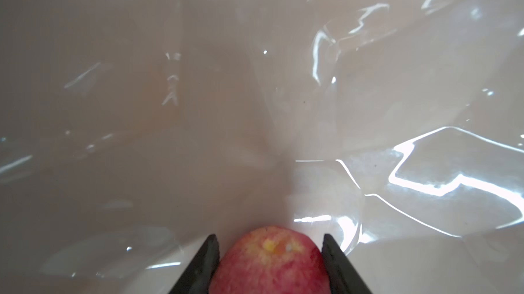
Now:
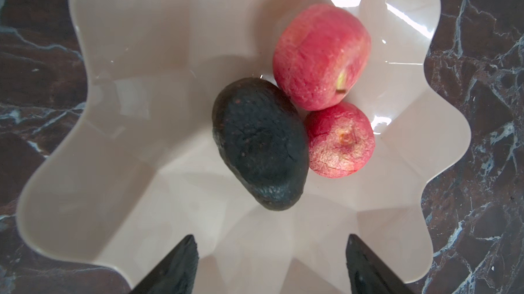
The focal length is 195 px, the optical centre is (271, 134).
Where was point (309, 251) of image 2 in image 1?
out of view
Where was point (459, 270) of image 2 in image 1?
out of view
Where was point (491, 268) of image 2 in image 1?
out of view
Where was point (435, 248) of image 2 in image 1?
out of view
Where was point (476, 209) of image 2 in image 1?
out of view
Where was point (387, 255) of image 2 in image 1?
out of view
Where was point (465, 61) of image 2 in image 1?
out of view
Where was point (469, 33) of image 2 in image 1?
out of view
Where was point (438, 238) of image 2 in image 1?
out of view
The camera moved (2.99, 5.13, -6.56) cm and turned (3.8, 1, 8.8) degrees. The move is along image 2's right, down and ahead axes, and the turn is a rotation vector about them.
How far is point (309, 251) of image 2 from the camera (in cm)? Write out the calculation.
In image 1: out of view, so can't triangulate
Depth ≈ 16.8 cm
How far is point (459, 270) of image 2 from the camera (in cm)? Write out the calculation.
In image 1: out of view, so can't triangulate
Depth ≈ 27.4 cm
